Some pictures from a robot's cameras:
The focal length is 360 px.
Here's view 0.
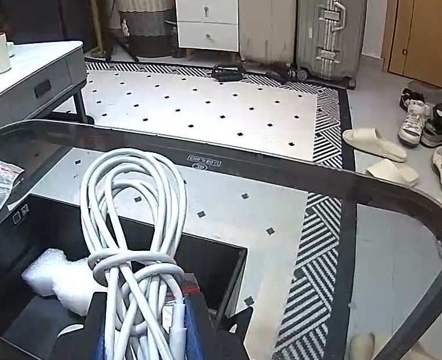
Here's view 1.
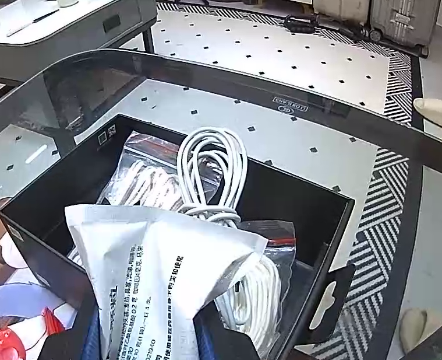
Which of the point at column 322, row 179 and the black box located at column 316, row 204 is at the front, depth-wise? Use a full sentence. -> For the point at column 322, row 179 versus the black box located at column 316, row 204, closer to the camera is the black box located at column 316, row 204.
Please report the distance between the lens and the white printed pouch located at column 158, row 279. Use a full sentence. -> Judging by eye, the white printed pouch located at column 158, row 279 is 0.104 m from the camera.
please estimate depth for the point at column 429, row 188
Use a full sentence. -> From where the picture was taken, the point at column 429, row 188 is about 0.892 m away.
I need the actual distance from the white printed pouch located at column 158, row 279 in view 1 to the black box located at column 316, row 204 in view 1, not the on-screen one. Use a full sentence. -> Between the white printed pouch located at column 158, row 279 in view 1 and the black box located at column 316, row 204 in view 1, the distance is 0.132 m.
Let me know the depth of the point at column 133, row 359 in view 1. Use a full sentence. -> The camera is separated from the point at column 133, row 359 in view 1 by 0.096 m.
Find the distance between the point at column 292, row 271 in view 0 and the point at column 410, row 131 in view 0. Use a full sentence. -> The point at column 292, row 271 in view 0 and the point at column 410, row 131 in view 0 sit about 0.925 m from each other.
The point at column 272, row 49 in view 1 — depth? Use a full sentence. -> Relative to the camera, the point at column 272, row 49 in view 1 sits at a depth of 1.444 m.
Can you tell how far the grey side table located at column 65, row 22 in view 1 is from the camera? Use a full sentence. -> The grey side table located at column 65, row 22 in view 1 is at a depth of 0.854 m.
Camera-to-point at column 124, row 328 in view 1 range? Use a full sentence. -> The image puts the point at column 124, row 328 in view 1 at a depth of 0.100 m.
